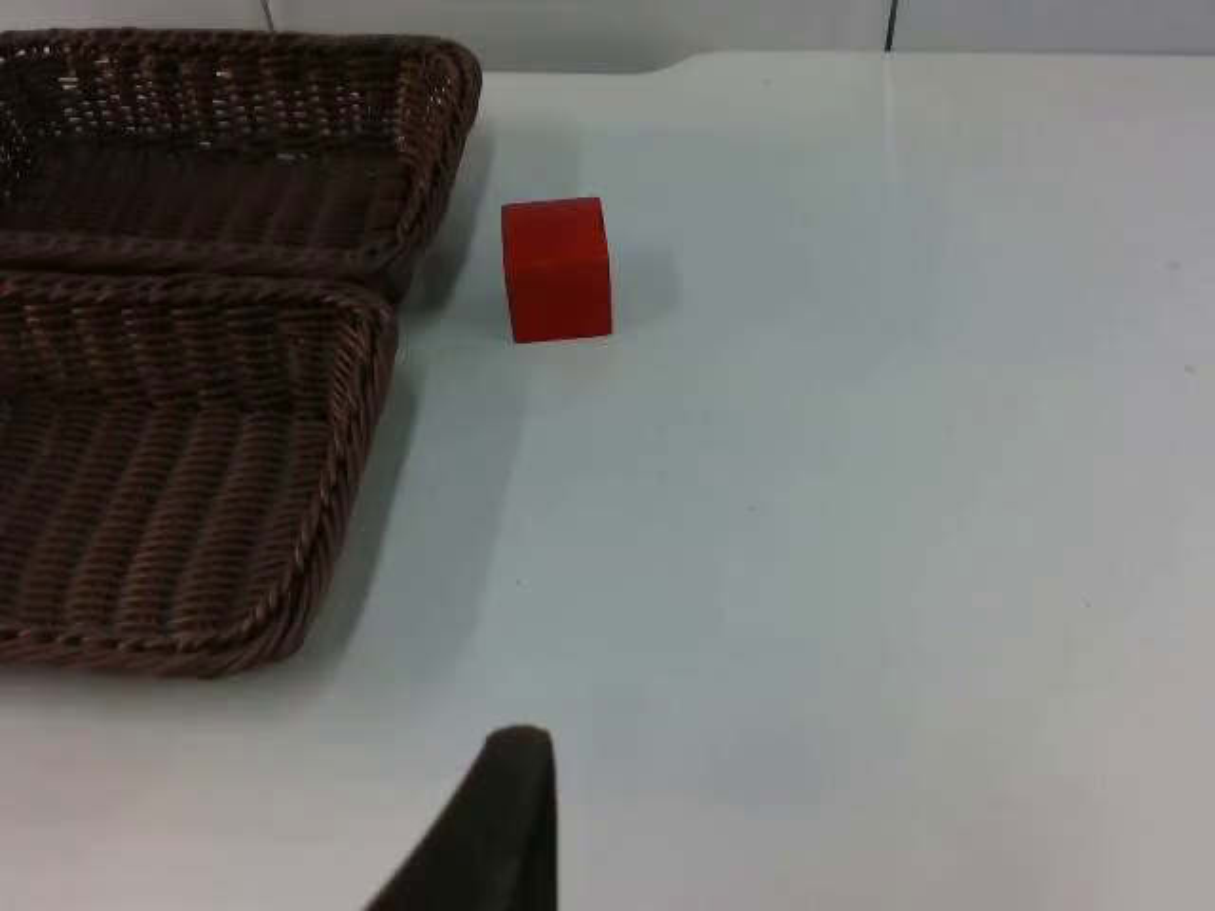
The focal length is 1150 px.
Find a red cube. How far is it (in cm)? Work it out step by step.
Position in the image: (555, 241)
Edges: (552, 202), (561, 338)
Apparent size = sqrt((561 - 552)**2 + (338 - 202)**2) = 136 px
True size ~ 6.6 cm
Distance = focal length * true size / apparent size = 1150 * 6.6 / 136 = 55.8 cm
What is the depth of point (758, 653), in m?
0.45
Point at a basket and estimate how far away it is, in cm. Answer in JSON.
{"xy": [186, 418], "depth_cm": 53.5}
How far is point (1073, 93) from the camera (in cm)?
69.2
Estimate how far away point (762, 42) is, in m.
0.74
